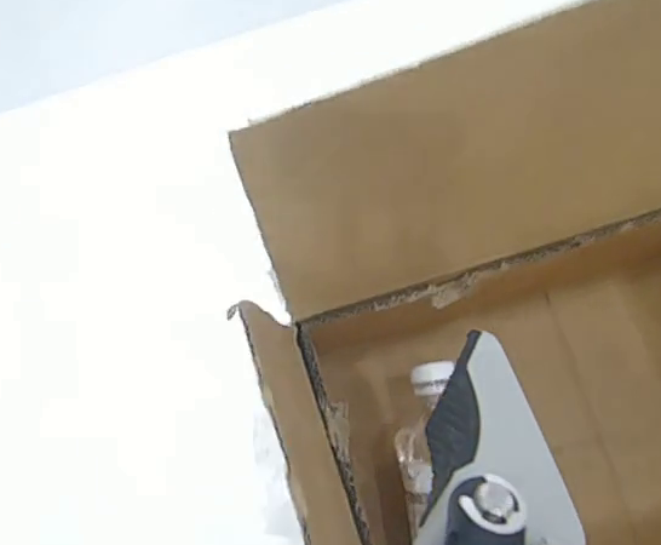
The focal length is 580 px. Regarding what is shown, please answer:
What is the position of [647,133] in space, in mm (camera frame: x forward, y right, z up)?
(295, 137, 61)

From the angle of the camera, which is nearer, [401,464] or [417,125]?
[417,125]

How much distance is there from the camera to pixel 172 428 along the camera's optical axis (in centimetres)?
45.7

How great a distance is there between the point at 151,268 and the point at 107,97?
0.585 ft

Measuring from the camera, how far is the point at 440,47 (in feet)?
1.755

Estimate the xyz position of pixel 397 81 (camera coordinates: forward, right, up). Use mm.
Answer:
(245, 25, 75)

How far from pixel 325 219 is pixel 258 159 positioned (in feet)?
0.149

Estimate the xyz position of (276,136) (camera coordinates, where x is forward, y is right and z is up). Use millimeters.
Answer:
(244, -22, 56)

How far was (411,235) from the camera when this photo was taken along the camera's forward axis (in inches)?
11.67

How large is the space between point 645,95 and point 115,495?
1.410 feet

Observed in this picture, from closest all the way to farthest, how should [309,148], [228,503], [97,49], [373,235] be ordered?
[309,148] → [373,235] → [228,503] → [97,49]

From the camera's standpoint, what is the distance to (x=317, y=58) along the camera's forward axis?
0.534 metres

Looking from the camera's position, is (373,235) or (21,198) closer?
(373,235)

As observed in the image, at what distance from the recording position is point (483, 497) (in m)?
0.089

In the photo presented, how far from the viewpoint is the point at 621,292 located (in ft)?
1.584

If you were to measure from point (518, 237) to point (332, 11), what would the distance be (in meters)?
0.330

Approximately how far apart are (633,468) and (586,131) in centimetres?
27.8

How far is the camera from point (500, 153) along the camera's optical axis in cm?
28.0

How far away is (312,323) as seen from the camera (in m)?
0.322

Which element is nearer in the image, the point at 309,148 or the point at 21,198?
the point at 309,148

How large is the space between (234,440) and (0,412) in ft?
0.697

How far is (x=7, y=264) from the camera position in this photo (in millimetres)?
486

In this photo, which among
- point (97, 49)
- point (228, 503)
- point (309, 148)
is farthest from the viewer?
point (97, 49)
